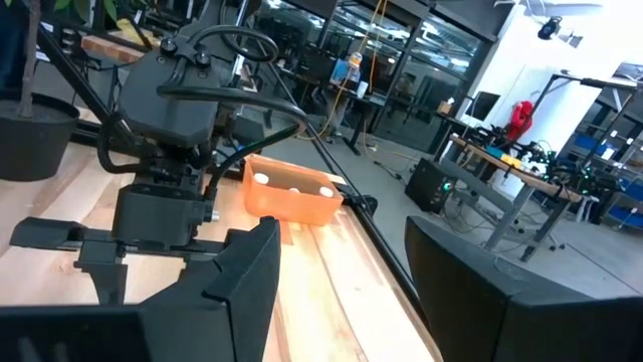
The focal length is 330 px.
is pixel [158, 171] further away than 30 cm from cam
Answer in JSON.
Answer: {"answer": false}
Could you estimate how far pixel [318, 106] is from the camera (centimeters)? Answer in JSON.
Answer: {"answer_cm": 442.4}
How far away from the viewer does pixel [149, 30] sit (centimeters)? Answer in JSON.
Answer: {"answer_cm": 174.3}
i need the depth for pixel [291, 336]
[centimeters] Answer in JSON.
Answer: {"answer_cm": 38.6}
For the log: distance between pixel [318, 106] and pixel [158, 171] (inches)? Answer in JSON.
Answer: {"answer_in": 168.5}
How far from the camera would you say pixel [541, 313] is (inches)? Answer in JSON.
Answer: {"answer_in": 2.0}
